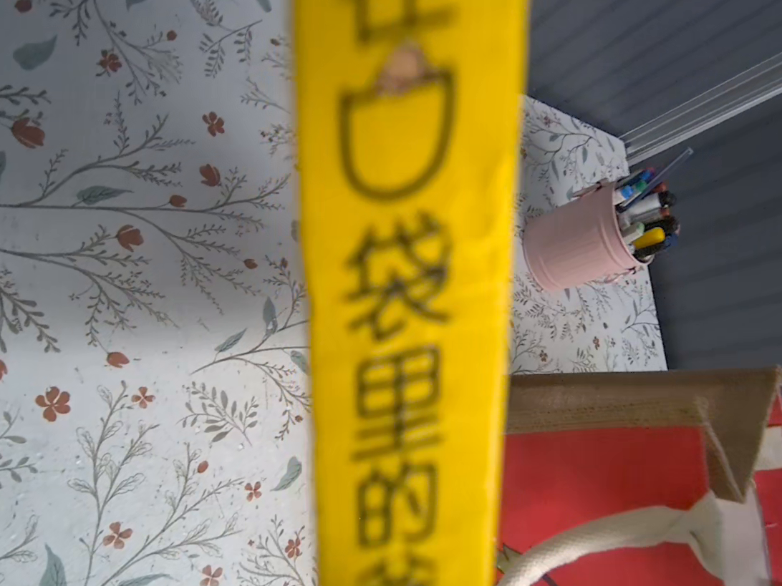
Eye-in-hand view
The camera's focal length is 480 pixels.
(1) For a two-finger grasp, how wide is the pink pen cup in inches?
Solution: 4.3 inches
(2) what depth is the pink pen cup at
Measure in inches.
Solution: 21.1 inches
